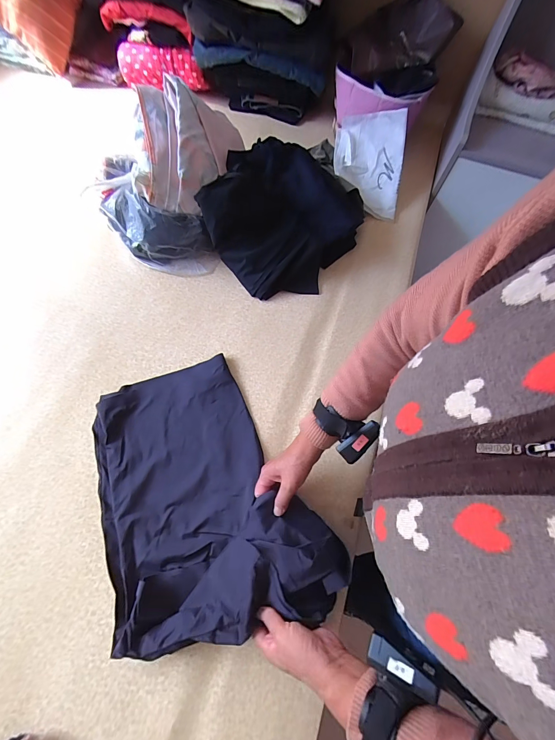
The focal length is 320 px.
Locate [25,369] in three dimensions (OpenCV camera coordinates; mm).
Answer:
(-509, -1, 644)

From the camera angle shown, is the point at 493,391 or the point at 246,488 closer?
the point at 493,391

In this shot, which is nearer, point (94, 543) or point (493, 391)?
point (493, 391)

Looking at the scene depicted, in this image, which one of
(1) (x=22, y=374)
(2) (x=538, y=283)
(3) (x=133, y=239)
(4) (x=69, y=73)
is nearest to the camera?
(2) (x=538, y=283)

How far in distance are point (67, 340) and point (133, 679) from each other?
60.5 cm

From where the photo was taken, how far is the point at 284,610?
1.386 feet

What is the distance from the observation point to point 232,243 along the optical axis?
0.704 metres

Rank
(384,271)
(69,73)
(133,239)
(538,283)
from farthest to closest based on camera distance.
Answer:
(69,73) → (384,271) → (133,239) → (538,283)

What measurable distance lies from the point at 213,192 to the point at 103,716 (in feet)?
2.855

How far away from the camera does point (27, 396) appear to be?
2.041ft

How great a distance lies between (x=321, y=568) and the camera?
451 millimetres

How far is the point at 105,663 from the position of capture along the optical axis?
0.469 m

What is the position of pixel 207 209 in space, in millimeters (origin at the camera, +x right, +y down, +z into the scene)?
(-146, -333, 665)

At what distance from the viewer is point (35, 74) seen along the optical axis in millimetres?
1126

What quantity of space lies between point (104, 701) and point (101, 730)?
0.096 ft

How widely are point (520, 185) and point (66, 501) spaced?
1.368 m

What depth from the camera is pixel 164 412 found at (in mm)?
623

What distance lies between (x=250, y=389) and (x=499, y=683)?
0.535m

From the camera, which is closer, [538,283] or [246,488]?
[538,283]

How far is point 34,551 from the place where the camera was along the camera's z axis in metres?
0.521

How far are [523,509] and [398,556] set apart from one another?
0.326 ft

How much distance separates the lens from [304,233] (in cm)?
71.4

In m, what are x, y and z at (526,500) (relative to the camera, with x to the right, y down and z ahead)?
(0.122, 0.064, 0.157)
